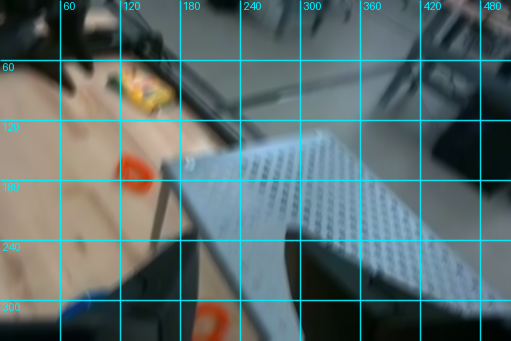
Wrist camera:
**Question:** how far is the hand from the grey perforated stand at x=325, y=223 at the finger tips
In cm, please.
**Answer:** 22.1cm

